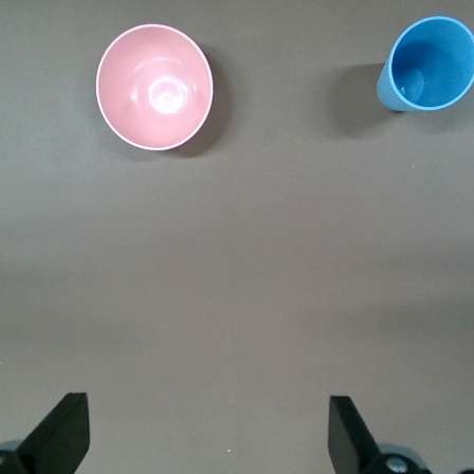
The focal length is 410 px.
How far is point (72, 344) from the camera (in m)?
0.594
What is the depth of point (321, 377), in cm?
57.1
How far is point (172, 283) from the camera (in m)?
0.561
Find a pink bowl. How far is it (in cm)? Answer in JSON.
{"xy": [153, 78], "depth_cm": 49.7}
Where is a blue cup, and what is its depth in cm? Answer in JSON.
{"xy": [431, 68], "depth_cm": 45.5}
